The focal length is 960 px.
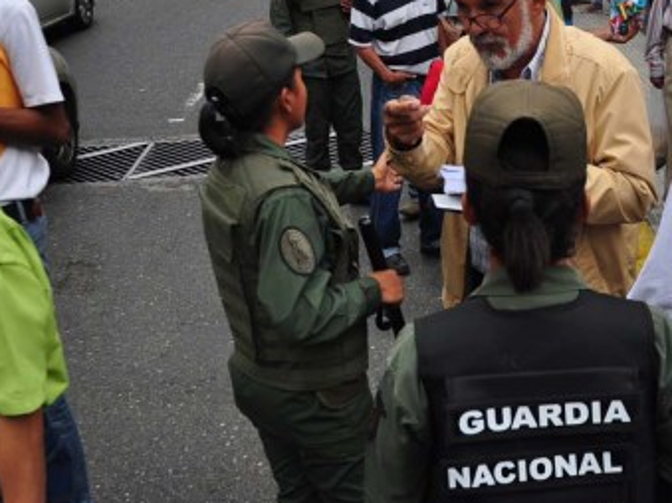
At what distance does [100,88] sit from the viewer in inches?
411

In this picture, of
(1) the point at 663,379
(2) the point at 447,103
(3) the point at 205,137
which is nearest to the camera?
(1) the point at 663,379

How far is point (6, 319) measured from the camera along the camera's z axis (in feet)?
6.37

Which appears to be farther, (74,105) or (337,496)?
(74,105)

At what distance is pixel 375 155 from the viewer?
6.74m

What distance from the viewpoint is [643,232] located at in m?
5.60

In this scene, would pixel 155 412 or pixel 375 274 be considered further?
pixel 155 412

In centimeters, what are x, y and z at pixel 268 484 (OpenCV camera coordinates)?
(-26, 92, 383)

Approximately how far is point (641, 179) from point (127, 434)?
2600mm

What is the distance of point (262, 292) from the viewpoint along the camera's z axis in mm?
2316

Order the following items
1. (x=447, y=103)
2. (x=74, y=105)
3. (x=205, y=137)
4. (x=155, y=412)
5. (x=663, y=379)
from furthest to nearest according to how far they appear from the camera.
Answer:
(x=74, y=105), (x=155, y=412), (x=447, y=103), (x=205, y=137), (x=663, y=379)

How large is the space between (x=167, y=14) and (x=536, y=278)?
44.5 ft

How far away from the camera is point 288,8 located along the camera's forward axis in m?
6.07

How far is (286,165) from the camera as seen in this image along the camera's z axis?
7.78ft

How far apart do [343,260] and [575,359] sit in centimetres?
102

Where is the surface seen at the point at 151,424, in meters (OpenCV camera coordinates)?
(-0.81, 0.77, 4.32)

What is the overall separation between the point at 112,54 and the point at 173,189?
5410 millimetres

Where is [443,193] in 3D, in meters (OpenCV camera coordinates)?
(0.30, -0.16, 2.64)

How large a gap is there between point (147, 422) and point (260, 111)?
2.33 m

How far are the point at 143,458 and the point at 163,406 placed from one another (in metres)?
0.40

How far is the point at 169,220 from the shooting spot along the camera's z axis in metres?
6.67

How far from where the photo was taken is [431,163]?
8.89 ft

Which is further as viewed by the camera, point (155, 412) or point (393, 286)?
point (155, 412)
